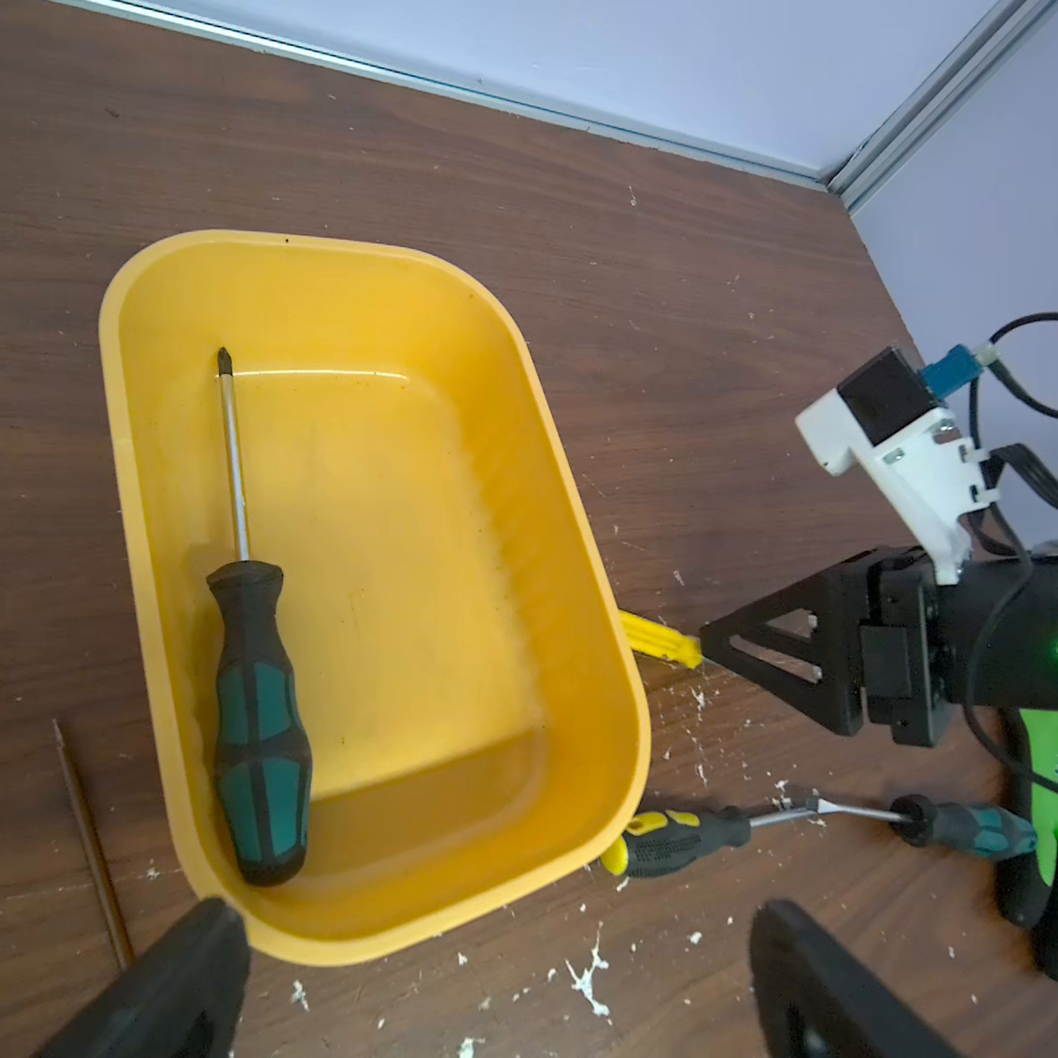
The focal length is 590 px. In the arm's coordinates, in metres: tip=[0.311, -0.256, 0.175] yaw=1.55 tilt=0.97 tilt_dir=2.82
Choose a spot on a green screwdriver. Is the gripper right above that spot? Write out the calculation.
Green screwdriver: pixel (255, 724)
Going straight down, the gripper lands at: (328, 886)
Offset right in the image ≈ -0.034 m
Offset up in the image ≈ 0.047 m
Image right, in the arm's axes = (cos(yaw), sin(yaw)) = (cos(1.55), sin(1.55)) = (0.021, 1.000)
Image up, in the arm's axes = (-sin(yaw), cos(yaw)) = (-1.000, 0.021)
Move = offset right × image right + offset up × image up = -0.034 × (0.021, 1.000) + 0.047 × (-1.000, 0.021) = (-0.048, -0.033) m
New position = tip + move = (0.311, -0.256) + (-0.048, -0.033) = (0.263, -0.289) m
Length of the move = √((-0.048)² + (-0.033)²) = 0.058 m
Lined up (within 0.02 m)? 0.058 ≥ 0.02, so no
